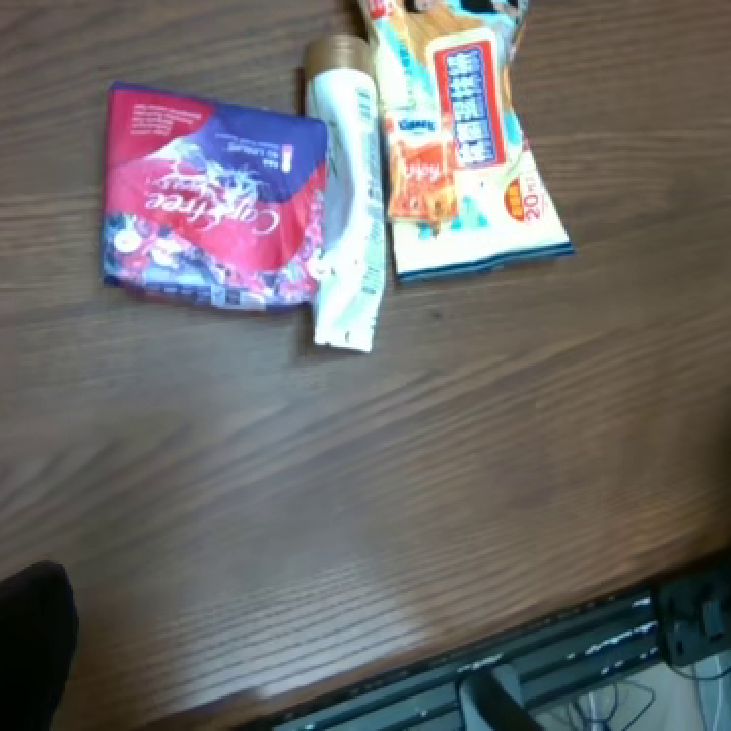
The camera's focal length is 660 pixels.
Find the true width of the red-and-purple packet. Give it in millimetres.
125
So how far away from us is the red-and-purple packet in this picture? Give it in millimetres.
391
